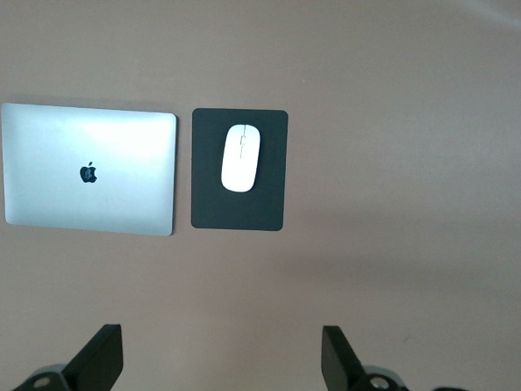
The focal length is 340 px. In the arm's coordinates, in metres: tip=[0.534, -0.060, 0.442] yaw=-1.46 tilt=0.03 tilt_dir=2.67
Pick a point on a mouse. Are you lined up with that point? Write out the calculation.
Mouse: at (240, 158)
Going straight down, the gripper lands at: (242, 220)
Error right in the picture ≈ 0.001 m
Error up in the picture ≈ 0.108 m
Picture right, in the arm's axes = (cos(yaw), sin(yaw)) = (cos(-1.46), sin(-1.46)) = (0.111, -0.994)
Picture up, in the arm's axes = (-sin(yaw), cos(yaw)) = (0.994, 0.111)
Move = error right × picture right + error up × picture up = 0.001 × (0.111, -0.994) + 0.108 × (0.994, 0.111) = (0.107, 0.011) m
Goal = tip + move = (0.534, -0.060) + (0.107, 0.011) = (0.641, -0.049) m
Length of the move = √(0.107² + 0.011²) = 0.108 m
Lined up (within 0.02 m)? 0.108 ≥ 0.02, so no
